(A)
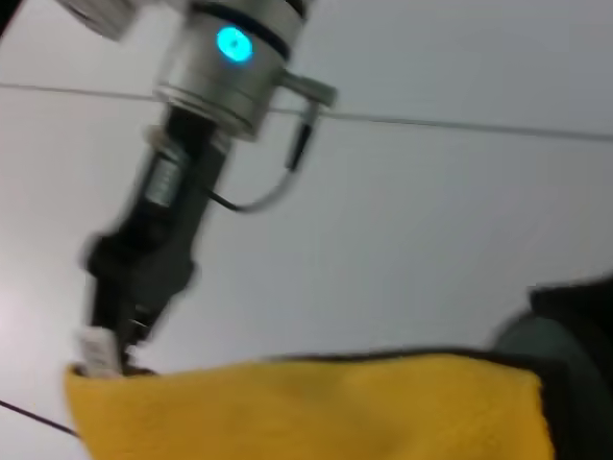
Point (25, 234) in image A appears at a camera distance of 29 inches.
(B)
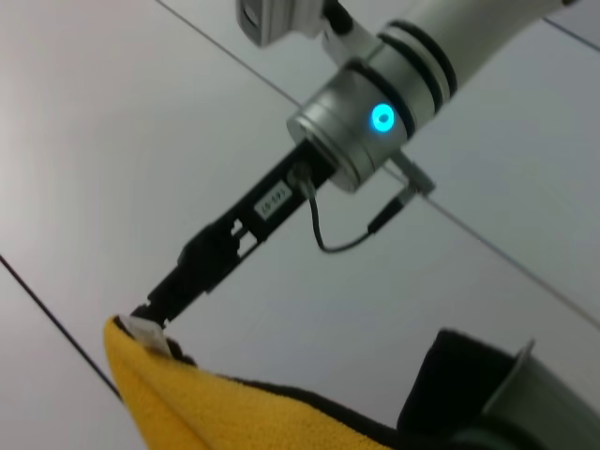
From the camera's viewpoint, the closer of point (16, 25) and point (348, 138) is point (348, 138).
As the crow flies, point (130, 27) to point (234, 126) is 8 inches.
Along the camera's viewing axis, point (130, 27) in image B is 30 inches out.
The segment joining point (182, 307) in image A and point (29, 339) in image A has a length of 7 inches.
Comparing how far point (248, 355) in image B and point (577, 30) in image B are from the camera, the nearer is point (248, 355) in image B.
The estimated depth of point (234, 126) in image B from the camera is 27 inches.
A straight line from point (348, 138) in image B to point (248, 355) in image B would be 12 inches long.
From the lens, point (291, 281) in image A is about 24 inches away.
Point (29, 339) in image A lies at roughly 26 inches from the camera.
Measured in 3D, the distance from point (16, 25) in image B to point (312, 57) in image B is 15 inches.
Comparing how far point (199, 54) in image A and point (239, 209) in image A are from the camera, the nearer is point (199, 54) in image A.
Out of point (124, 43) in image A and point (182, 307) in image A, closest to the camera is point (182, 307) in image A.
